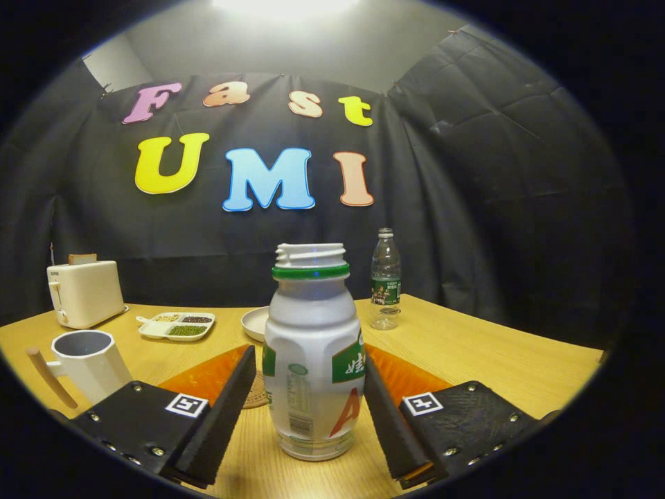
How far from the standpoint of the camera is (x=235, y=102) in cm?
67.6

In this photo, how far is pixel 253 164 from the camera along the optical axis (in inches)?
27.32

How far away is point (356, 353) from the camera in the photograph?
103mm

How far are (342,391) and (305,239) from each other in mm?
674

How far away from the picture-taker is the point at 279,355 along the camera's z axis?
9.6 cm

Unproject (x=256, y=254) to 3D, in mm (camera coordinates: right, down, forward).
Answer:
(-239, 18, 691)

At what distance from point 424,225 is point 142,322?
3.293 ft

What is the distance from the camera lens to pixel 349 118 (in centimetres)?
85.5

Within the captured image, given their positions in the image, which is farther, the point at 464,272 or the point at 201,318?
the point at 464,272

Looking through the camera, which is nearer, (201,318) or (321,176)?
(201,318)

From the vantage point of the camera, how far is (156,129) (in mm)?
555

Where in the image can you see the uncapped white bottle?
(313, 360)

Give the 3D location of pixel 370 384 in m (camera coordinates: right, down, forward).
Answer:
(0.023, 0.082, 0.101)

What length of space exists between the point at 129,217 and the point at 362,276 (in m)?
0.869

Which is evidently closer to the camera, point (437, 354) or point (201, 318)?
point (437, 354)

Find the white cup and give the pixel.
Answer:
(87, 360)

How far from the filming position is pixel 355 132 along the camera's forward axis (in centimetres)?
85.8

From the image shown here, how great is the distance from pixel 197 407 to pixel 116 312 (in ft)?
1.807

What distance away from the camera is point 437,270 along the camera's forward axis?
890mm
